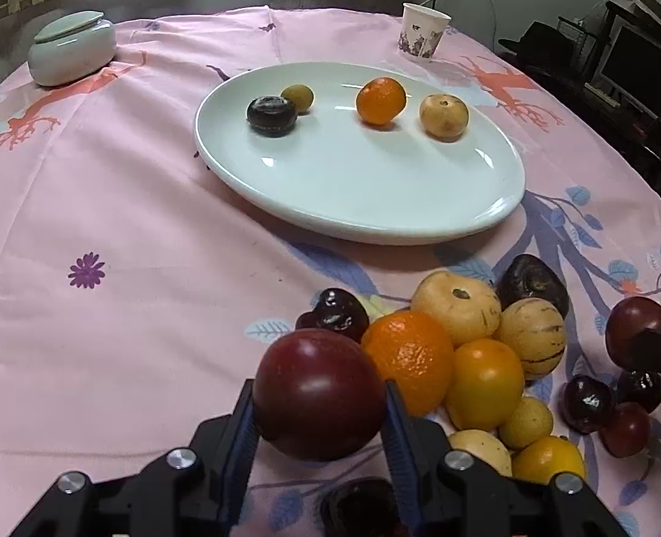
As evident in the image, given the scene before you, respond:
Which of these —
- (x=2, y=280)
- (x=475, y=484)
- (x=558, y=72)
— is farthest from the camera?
(x=558, y=72)

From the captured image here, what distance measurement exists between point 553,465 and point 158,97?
0.420m

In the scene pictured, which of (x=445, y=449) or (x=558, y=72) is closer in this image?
(x=445, y=449)

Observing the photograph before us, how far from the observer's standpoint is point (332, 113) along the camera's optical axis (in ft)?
1.066

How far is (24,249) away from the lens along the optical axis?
0.192 metres

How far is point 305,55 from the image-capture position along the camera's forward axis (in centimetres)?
45.2

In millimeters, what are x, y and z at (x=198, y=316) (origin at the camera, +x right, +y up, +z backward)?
(-67, -24, -182)

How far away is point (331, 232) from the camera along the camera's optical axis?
197mm

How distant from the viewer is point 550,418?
5.70 inches

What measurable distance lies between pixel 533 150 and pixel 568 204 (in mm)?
96

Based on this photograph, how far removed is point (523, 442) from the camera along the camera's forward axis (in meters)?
0.141

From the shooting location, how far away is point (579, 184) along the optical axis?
318 millimetres

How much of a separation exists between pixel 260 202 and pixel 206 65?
29.0cm

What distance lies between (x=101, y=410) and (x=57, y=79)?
47.5 cm

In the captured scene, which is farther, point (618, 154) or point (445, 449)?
point (618, 154)

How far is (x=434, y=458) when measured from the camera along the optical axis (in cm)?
8.0

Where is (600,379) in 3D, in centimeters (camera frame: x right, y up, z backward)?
(17.0, -6.6, -18.4)

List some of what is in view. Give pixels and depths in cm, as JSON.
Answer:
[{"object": "pale lidded jar", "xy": [73, 47], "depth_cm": 34.7}, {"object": "paper cup", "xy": [423, 32], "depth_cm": 45.3}, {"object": "white oval plate", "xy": [380, 231], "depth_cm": 19.0}, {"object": "dark red plum", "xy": [319, 375], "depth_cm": 9.7}]
